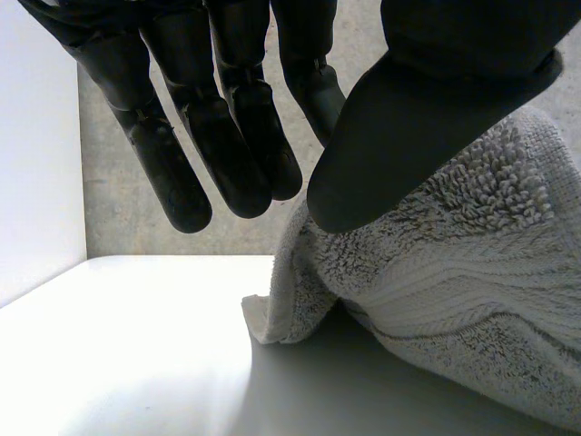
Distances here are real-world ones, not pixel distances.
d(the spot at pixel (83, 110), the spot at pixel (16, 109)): 18.1 centimeters
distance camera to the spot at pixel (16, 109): 58.1 centimeters
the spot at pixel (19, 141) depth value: 58.8 centimeters
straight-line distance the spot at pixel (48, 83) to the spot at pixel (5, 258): 32.9 centimeters
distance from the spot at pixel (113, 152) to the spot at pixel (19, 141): 19.1 centimeters
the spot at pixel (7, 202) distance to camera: 56.3 centimeters
